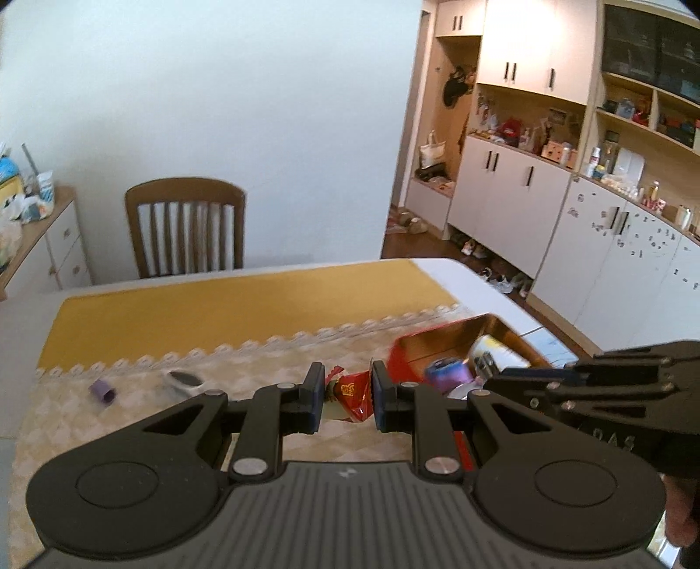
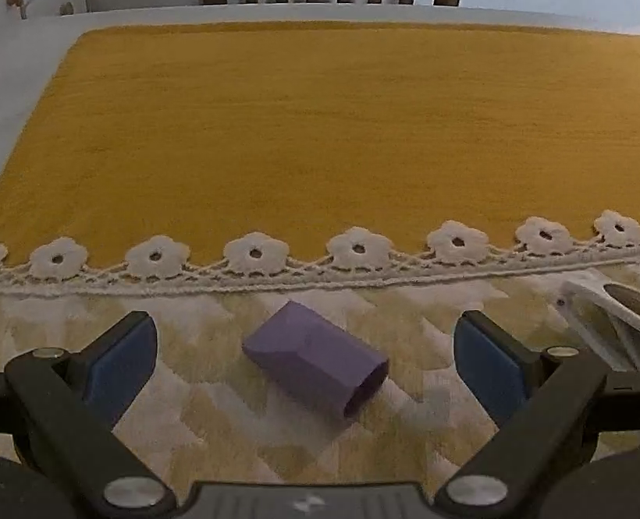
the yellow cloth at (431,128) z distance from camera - 244mm
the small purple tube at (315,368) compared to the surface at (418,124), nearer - The small purple tube at (315,368)
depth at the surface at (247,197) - 213mm
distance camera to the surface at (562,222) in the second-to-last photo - 1696mm
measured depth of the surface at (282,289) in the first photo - 514mm
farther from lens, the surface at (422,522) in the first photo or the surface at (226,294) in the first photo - The surface at (226,294) in the first photo
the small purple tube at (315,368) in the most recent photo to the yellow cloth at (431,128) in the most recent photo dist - 135mm
